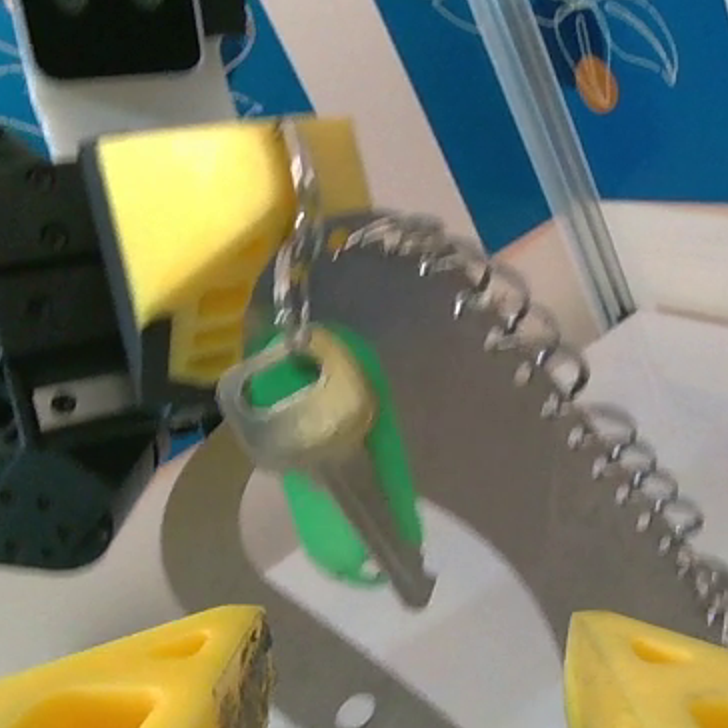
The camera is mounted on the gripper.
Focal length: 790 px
- The silver key at (313, 433) right of the gripper? True or false?
- False
- Find the gripper-frame vertical offset from the pointing axis to the silver key at (313, 433). No need to be exact. Write numbers in words.
- Up: seven millimetres
- Ignoring left-right and up-down, how far ahead of the fingers along the gripper's axis is the silver key at (313, 433)? No need to be exact. Write numbers in words.
- Thirty-six millimetres
